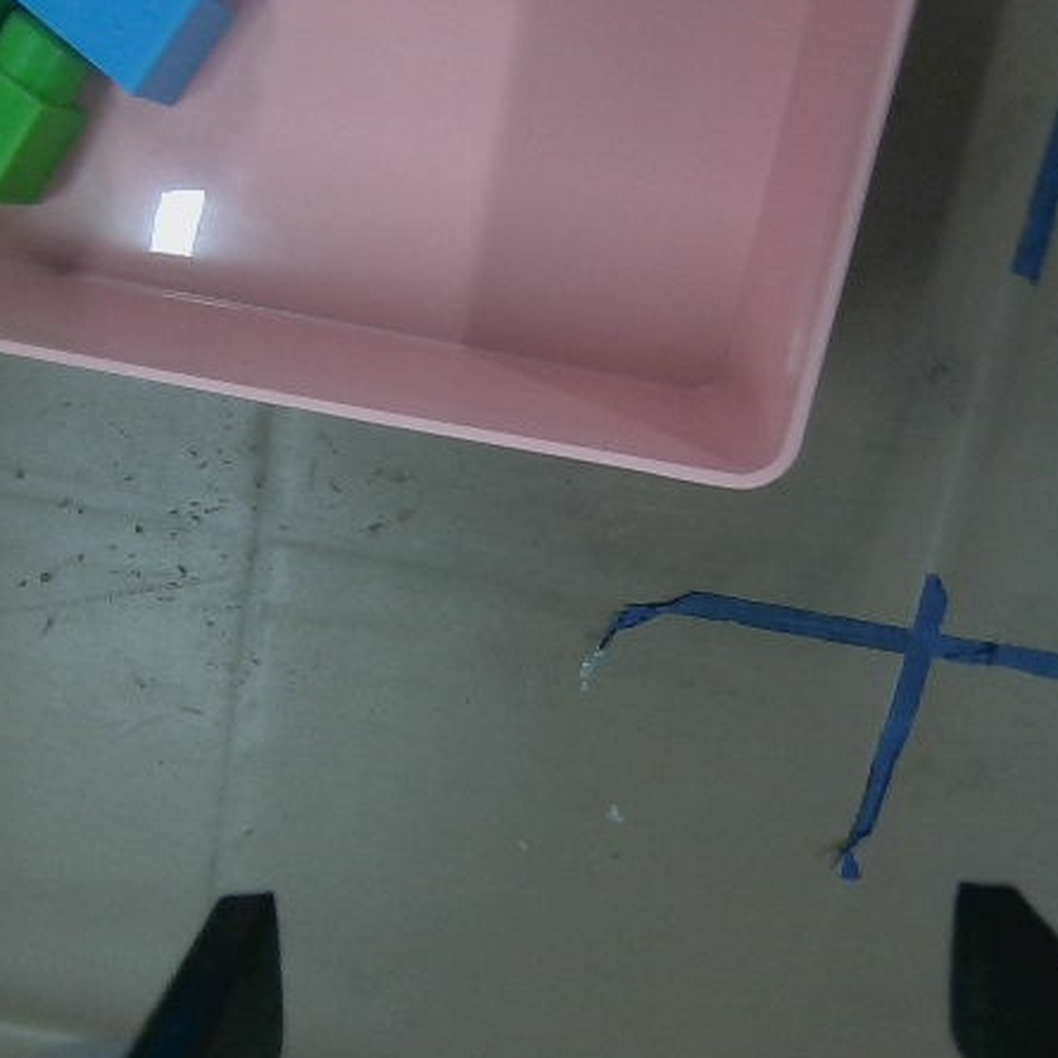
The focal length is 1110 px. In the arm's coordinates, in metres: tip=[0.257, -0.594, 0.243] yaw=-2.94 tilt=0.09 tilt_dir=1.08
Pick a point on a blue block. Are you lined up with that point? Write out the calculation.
Blue block: at (139, 8)
Going straight down, the gripper lands at: (601, 546)
Offset right in the image ≈ -0.138 m
Offset up in the image ≈ 0.178 m
Image right, in the arm's axes = (cos(yaw), sin(yaw)) = (cos(-2.94), sin(-2.94)) = (-0.980, -0.200)
Image up, in the arm's axes = (-sin(yaw), cos(yaw)) = (0.200, -0.980)
Move = offset right × image right + offset up × image up = -0.138 × (-0.980, -0.200) + 0.178 × (0.200, -0.980) = (0.171, -0.147) m
Target = tip + move = (0.257, -0.594) + (0.171, -0.147) = (0.428, -0.741) m
Length of the move = √(0.171² + (-0.147)²) = 0.225 m
Lined up (within 0.02 m)? 0.225 ≥ 0.02, so no
